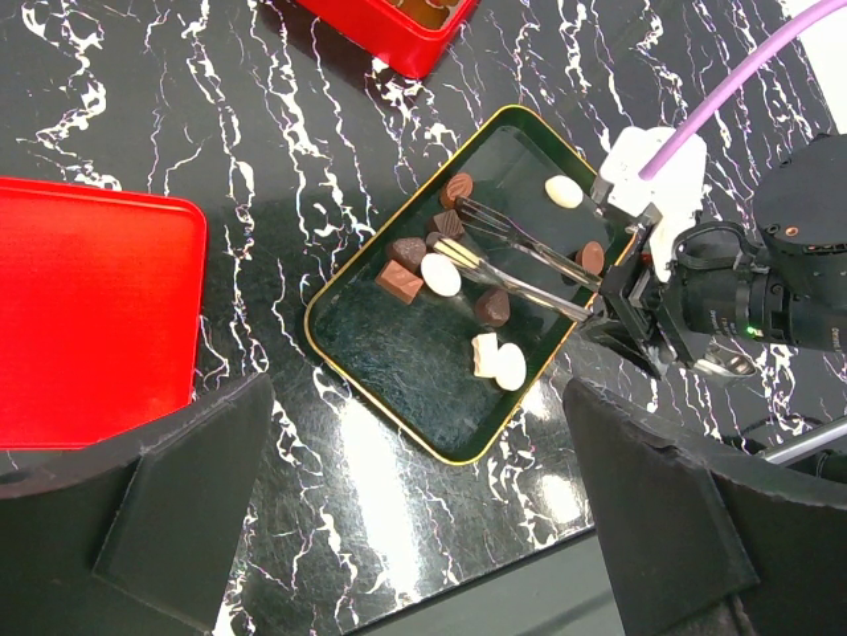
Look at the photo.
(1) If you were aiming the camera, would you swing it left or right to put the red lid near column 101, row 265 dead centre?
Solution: left
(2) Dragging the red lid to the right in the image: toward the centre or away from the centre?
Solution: toward the centre
